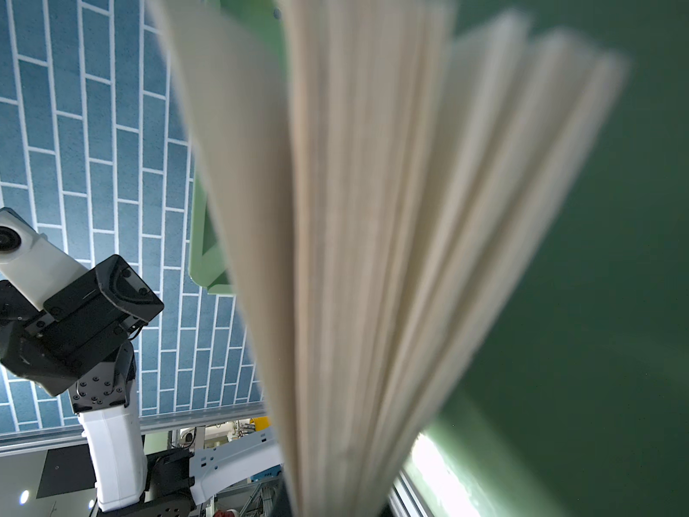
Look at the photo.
Input: Quick one: depth of the spot at pixel (21, 322)? Reply in plain English.
Output: Around 22.1 centimetres.
Input: Quick one: depth of the spot at pixel (43, 219)? Reply in plain English.
Output: Around 50.4 centimetres.
Input: Quick one: depth of the spot at pixel (115, 387)? Reply in plain English.
Output: Around 31.7 centimetres.
Input: Quick one: depth of the spot at pixel (179, 297)? Reply in plain English.
Output: Around 66.1 centimetres.
Input: Quick one: depth of the spot at pixel (238, 400)? Reply in plain English.
Output: Around 85.1 centimetres.
Input: Quick one: depth of the spot at pixel (60, 424)? Reply in plain English.
Output: Around 65.1 centimetres.
